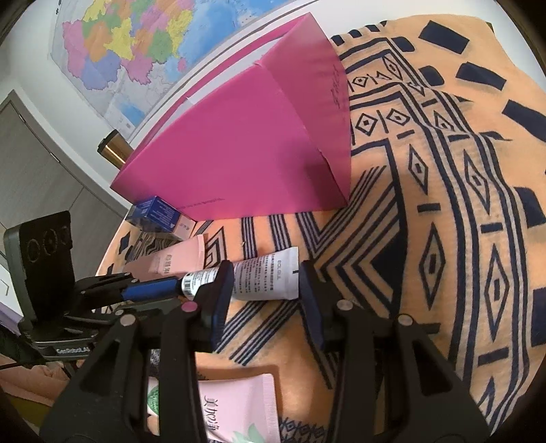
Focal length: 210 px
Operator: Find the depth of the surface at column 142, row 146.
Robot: 29.2 cm.
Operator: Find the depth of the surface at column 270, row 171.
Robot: 12.6 cm.
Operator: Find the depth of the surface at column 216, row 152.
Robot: 12.3 cm.
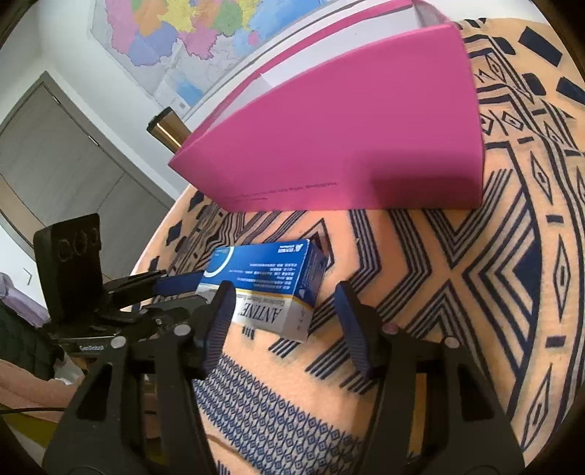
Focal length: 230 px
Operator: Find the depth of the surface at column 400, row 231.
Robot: 12.9 cm.
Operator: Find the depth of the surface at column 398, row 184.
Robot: 12.0 cm.
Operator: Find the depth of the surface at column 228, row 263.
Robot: 17.3 cm.
